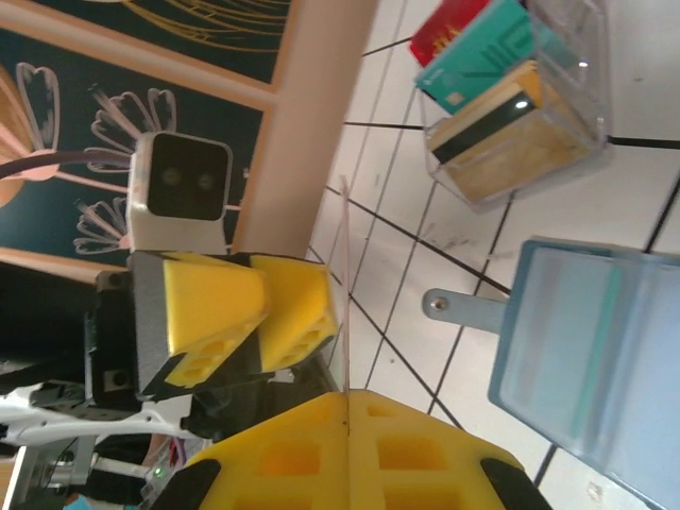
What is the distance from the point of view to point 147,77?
0.610m

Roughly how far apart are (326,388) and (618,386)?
0.359 m

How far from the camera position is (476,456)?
0.208 feet

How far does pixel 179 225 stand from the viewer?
0.698 feet

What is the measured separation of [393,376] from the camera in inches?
14.83

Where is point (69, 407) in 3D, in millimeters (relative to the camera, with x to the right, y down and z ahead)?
(-178, 98, 274)

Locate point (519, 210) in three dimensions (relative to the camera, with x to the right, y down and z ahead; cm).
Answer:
(11.8, -3.2, 27.4)

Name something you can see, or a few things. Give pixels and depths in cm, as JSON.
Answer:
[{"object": "boxed cards", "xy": [478, 58], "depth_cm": 25.3}]

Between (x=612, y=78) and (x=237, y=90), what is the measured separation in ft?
1.797

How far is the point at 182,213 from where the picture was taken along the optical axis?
213 mm

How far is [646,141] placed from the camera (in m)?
0.204

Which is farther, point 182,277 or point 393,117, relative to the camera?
point 393,117

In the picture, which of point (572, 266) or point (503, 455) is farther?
point (572, 266)

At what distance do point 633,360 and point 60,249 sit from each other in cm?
71.1

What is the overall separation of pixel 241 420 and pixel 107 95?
49.7 cm

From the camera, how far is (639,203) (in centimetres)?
20.2

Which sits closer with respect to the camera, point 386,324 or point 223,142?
point 386,324

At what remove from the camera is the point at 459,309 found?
0.276 metres
